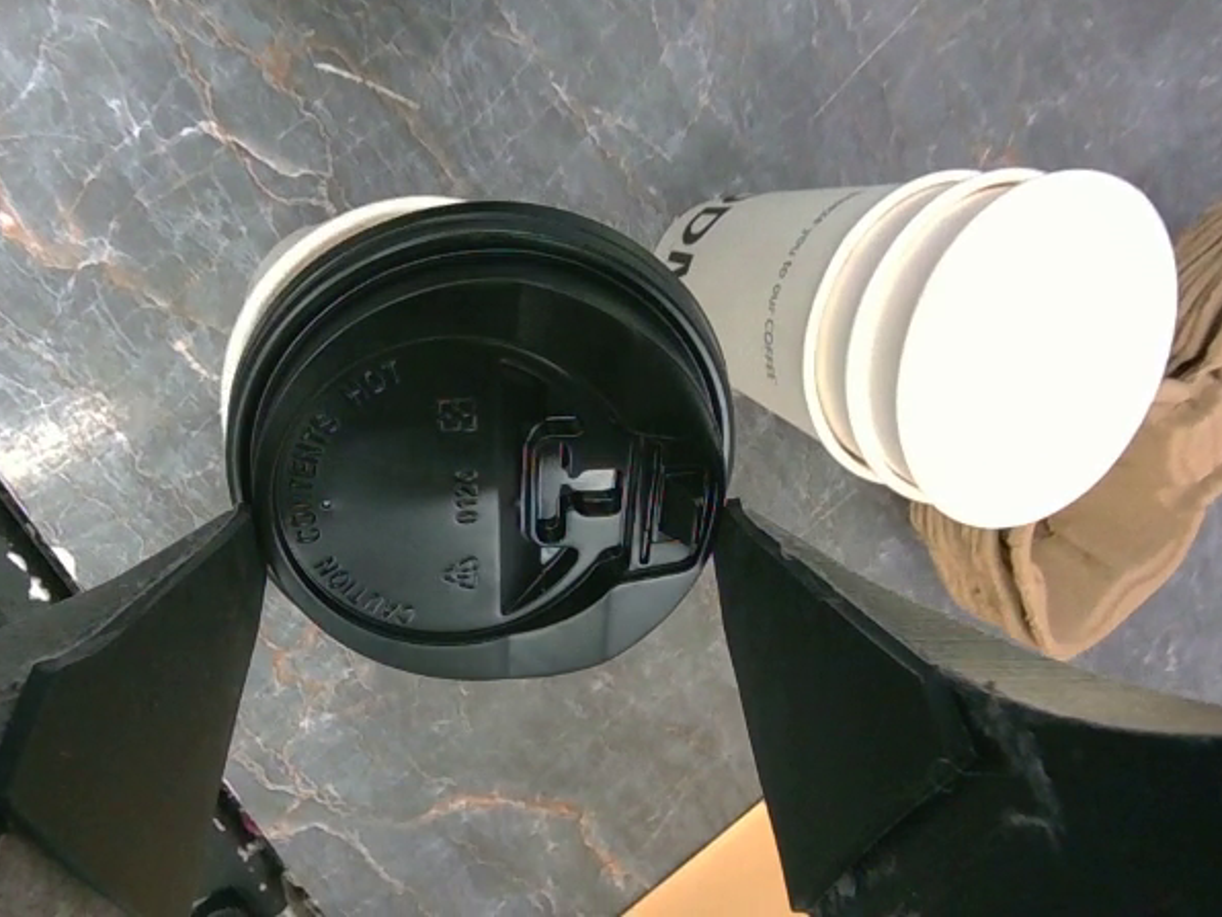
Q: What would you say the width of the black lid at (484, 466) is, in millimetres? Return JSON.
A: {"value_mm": 82}
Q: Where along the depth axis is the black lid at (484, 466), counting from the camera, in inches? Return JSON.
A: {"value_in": 6}
